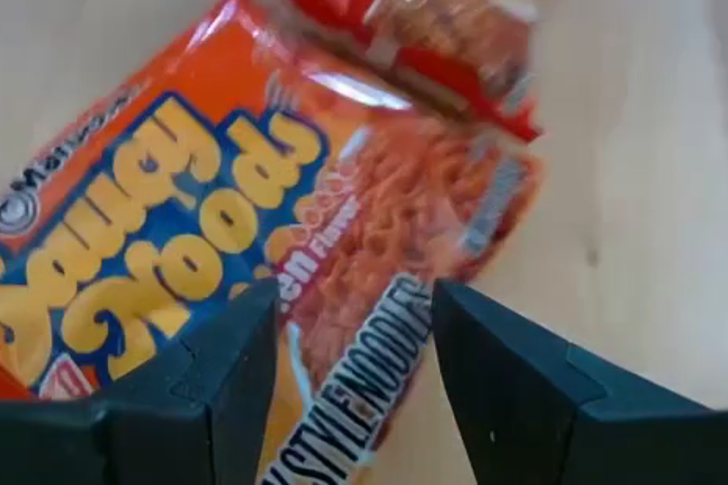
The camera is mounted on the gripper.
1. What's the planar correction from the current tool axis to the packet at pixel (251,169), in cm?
left: 2.4 centimeters, up: 2.2 centimeters
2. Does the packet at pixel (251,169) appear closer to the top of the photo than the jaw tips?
yes
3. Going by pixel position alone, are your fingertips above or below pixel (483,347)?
above
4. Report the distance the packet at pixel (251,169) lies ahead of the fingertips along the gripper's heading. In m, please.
0.024 meters
